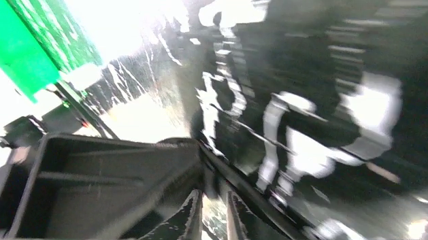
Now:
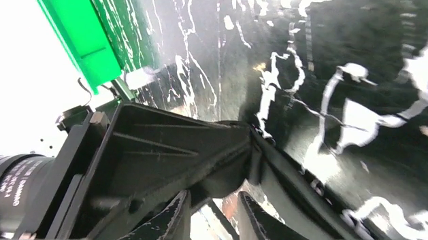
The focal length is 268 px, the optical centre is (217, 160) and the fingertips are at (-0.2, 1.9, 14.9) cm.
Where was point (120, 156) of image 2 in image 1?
[55, 196]
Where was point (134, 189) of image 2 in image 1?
[73, 235]
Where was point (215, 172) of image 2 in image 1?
[165, 199]
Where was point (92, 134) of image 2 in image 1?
[17, 176]
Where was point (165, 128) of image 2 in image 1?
[104, 156]
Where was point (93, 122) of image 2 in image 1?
[16, 161]
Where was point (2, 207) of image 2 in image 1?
out of view
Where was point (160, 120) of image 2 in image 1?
[96, 147]
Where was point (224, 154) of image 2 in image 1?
[172, 180]
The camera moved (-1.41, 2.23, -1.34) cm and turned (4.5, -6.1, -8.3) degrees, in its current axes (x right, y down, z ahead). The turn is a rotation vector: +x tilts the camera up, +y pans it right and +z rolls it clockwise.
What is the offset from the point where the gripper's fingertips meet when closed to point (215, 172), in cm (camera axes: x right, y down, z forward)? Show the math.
Match in image 1: (165, 199)
Lens distortion: small
Corrected for the turn = (165, 199) rotated by (-4.5, 6.1, 8.3) degrees = (187, 214)
Shift in y = 214 − 172 = 42 px
Pixels from centre = 214 − 160 = 54 px
Depth = (focal length × move down − pixels from centre × move ahead) / shift = (268 × 2.23 − 54 × (-1.34)) / 42 = (597.64 − (-72.36)) / 42 = 670 / 42 = 16.0 cm
Right of the camera = (x − centre x) × depth / focal length = (215 − 217) × 16.0 / 268 = -0.1 cm
Down from the camera = (y − centre y) × depth / focal length = (172 − 160) × 16.0 / 268 = 0.7 cm
Offset = (right, down, depth) − fingertips = (-0.1, 0.7, 16.0) − (-0.2, 1.9, 14.9) = (0.1, -1.2, 1.1) cm
Would the fingertips close on that exact spot? no
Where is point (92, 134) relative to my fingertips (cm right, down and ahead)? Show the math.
Match in image 1: (17, 176)
Lens distortion: small
Corrected for the turn = (17, 176) rotated by (-4.5, 6.1, 8.3) degrees = (56, 170)
Shift in x = 56 − 92 = -36 px
Pixels from centre = 56 − 217 = -161 px
Depth = (focal length × move right − pixels from centre × move ahead) / shift = (268 × (-1.41) − (-161) × (-1.34)) / (-36) = (-377.88 − 215.74) / (-36) = -593.62 / (-36) = 16.5 cm
Right of the camera = (x − centre x) × depth / focal length = (92 − 217) × 16.5 / 268 = -7.7 cm
Down from the camera = (y − centre y) × depth / focal length = (134 − 160) × 16.5 / 268 = -1.6 cm
Offset = (right, down, depth) − fingertips = (-7.7, -1.6, 16.5) − (-0.2, 1.9, 14.9) = (-7.5, -3.5, 1.6) cm
Would the fingertips close on that exact spot? no
